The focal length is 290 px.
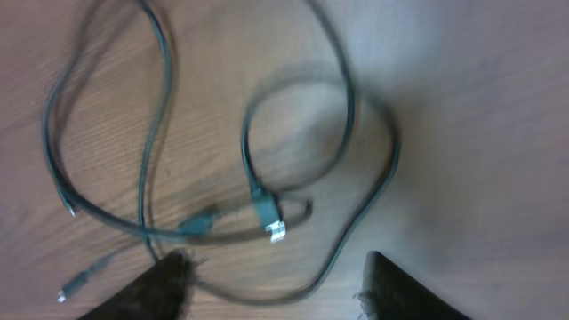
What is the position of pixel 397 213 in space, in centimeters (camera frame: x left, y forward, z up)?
(-7.8, 19.5, -3.7)

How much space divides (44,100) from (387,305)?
0.338m

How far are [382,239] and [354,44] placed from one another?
5.24 inches

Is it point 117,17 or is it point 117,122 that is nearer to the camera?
point 117,17

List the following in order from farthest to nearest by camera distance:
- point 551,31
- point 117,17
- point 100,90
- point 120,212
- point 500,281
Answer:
point 120,212, point 100,90, point 117,17, point 500,281, point 551,31

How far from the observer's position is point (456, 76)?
16.7 centimetres

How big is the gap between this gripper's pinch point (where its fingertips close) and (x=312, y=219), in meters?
0.123

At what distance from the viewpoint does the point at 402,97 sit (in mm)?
179

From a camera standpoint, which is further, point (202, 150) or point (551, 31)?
point (202, 150)

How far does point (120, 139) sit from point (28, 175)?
0.142 meters

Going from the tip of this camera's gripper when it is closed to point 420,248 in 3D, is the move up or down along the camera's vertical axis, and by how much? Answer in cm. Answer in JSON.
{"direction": "down", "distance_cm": 2.6}

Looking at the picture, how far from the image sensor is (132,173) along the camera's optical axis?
0.261 metres

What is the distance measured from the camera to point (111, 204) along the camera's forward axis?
0.913 ft

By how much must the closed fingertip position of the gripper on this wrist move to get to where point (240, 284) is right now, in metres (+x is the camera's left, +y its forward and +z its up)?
(0.036, 0.156, -0.074)

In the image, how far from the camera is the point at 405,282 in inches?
2.84

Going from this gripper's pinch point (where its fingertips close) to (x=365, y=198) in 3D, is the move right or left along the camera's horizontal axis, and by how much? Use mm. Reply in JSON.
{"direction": "right", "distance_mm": 58}

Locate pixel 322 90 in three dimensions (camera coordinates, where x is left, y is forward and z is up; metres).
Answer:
(-0.027, 0.193, 0.046)

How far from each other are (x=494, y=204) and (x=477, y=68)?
82mm

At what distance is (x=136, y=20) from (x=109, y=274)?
0.827ft

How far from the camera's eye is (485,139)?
0.170 m

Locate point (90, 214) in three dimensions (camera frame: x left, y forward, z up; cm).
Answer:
(19.5, 29.1, -5.7)

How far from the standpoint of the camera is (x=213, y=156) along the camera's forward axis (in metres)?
0.230

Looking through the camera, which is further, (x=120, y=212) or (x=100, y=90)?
(x=120, y=212)

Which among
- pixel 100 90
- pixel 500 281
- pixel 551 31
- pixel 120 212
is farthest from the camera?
pixel 120 212

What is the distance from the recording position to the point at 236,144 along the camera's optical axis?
0.222 metres

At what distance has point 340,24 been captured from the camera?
18.0 centimetres

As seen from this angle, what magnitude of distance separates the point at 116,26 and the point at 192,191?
0.148 metres
